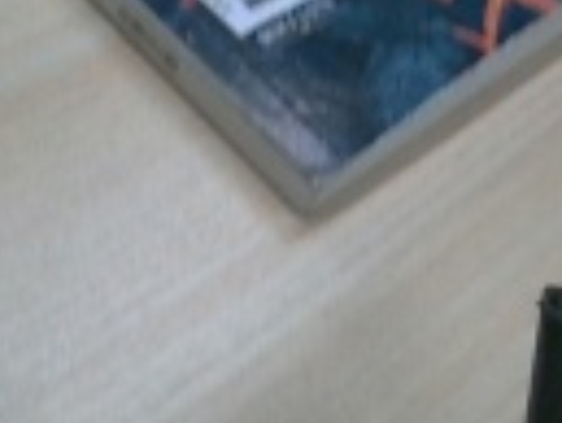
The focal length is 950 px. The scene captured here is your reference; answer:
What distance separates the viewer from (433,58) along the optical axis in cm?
15.0

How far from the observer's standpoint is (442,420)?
128 millimetres

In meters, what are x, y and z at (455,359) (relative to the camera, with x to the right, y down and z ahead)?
(0.023, 0.021, 0.134)

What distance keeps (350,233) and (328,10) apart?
0.116 feet

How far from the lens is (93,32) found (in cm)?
14.6

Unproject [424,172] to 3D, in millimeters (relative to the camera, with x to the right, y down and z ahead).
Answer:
(21, -6, 150)

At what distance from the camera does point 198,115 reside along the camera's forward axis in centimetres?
14.4

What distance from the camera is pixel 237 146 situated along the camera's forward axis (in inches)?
5.55

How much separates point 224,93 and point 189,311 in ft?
0.108

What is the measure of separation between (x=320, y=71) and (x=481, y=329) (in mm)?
44

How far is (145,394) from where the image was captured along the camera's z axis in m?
0.117

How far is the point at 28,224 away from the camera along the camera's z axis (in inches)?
4.93

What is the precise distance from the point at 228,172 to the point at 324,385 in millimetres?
35

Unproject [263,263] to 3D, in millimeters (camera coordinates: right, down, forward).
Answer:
(-3, 7, 133)

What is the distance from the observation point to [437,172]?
0.151 meters

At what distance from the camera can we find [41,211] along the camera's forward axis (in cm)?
12.7

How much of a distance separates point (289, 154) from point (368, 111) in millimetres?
14
